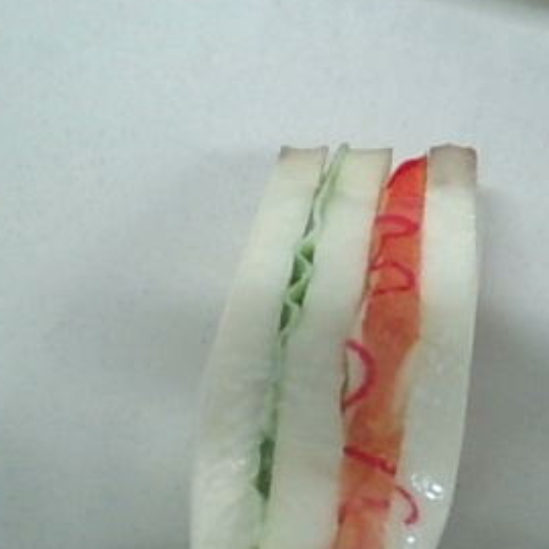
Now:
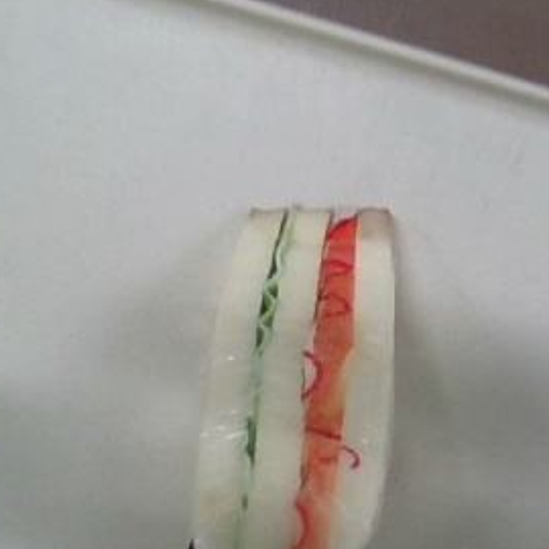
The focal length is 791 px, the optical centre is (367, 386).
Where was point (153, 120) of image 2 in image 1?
[144, 61]
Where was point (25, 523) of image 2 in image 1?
[18, 546]
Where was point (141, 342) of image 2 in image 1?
[142, 328]
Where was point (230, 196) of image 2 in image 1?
[240, 148]
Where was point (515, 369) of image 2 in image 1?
out of view
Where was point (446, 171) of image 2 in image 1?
[496, 106]
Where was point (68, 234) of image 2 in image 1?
[50, 203]
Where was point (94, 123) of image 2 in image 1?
[74, 67]
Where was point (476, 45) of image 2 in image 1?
out of view
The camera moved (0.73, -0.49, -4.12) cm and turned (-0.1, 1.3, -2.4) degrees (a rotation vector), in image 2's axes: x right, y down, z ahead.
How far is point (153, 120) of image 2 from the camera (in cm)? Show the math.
Match in image 1: (144, 61)
Lens distortion: small
Without the rotation = (144, 61) rotated by (0.1, -1.3, 2.4) degrees = (138, 48)
Shift in y = 48 - 120 = -72 px
Pixels from centre = 48 - 386 = -338 px
Depth = (focal length × move down - pixels from centre × move ahead) / shift = (791 × (-0.49) - (-338) × (-4.12)) / (-72) = (-387.59 - 1392.56) / (-72) = -1780.15 / (-72) = 24.7 cm
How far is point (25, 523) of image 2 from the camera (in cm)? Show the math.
Match in image 1: (18, 546)
Lens distortion: small
Without the rotation = (18, 546) rotated by (0.1, -1.3, 2.4) degrees = (-10, 531)
Shift in x = -10 - 25 = -35 px
Pixels from centre = -10 - 367 = -377 px
Depth = (focal length × move right - pixels from centre × move ahead) / shift = (791 × 0.73 - (-377) × (-4.12)) / (-35) = (577.43 - 1553.24) / (-35) = -975.81 / (-35) = 27.9 cm
